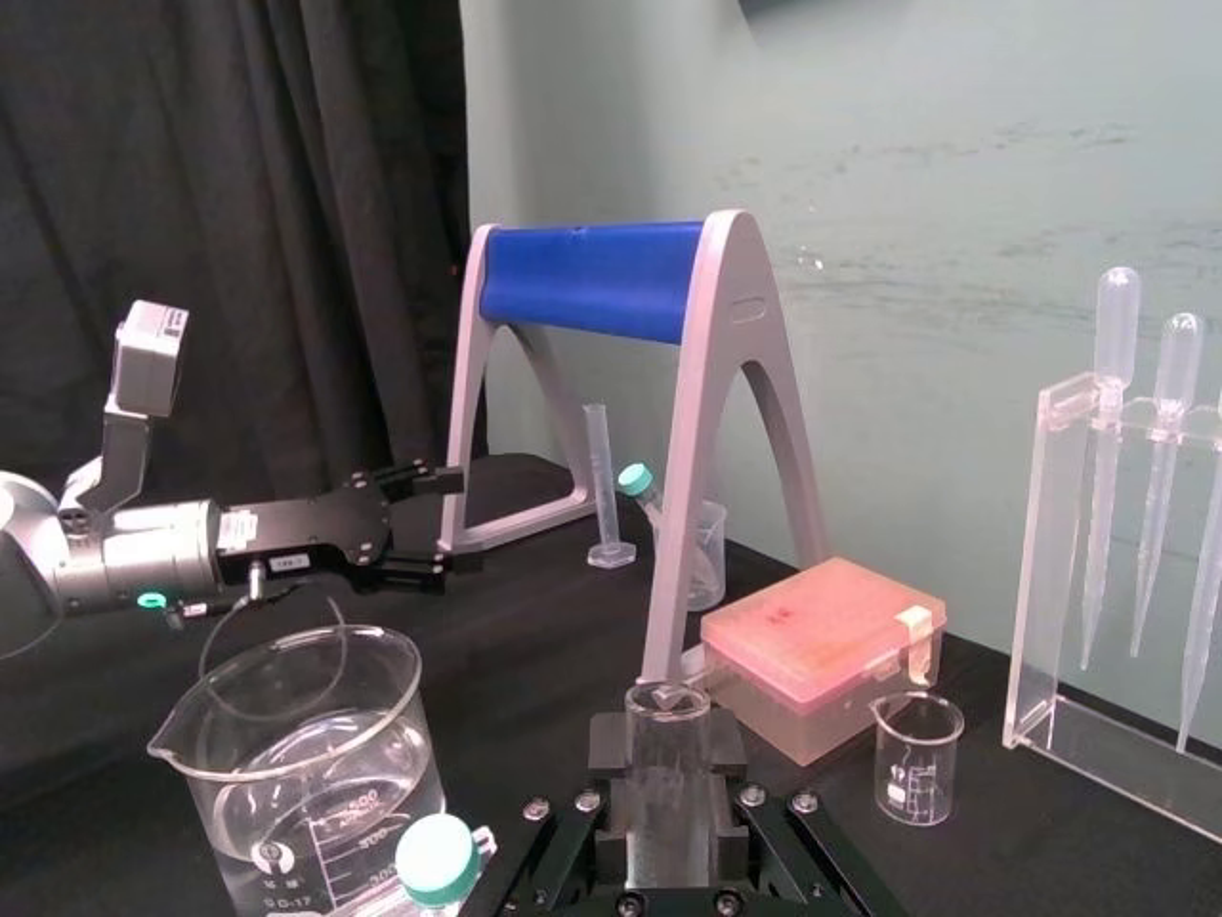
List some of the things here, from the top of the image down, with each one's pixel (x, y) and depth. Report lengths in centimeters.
- blue and white stand: [707, 289], 39.8 cm
- plastic transfer pipette: [1117, 308], 30.8 cm
- plastic transfer pipette: [1182, 335], 29.7 cm
- tube with green cap: [636, 480], 51.0 cm
- clear graduated cylinder: [611, 553], 63.5 cm
- pink lidded plastic box: [800, 661], 38.7 cm
- small glass beaker: [917, 732], 35.7 cm
- small glass beaker: [306, 757], 31.9 cm

